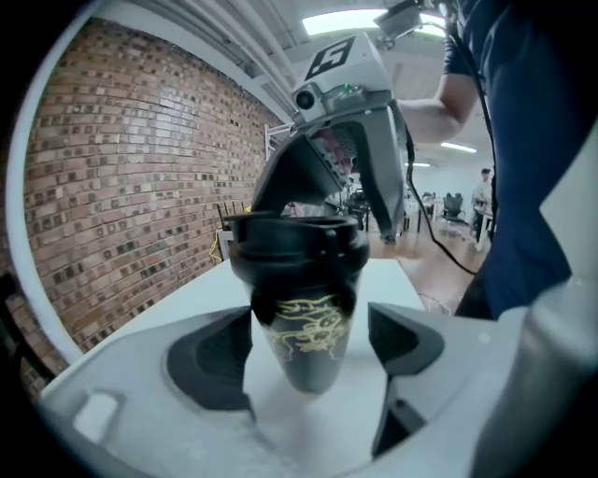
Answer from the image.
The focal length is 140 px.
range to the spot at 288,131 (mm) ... 1516
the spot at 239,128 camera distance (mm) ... 1178
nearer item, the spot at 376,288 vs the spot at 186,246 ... spot at 376,288
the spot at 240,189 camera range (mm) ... 1337
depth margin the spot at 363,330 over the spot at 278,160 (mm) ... 82
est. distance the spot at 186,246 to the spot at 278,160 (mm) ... 1078
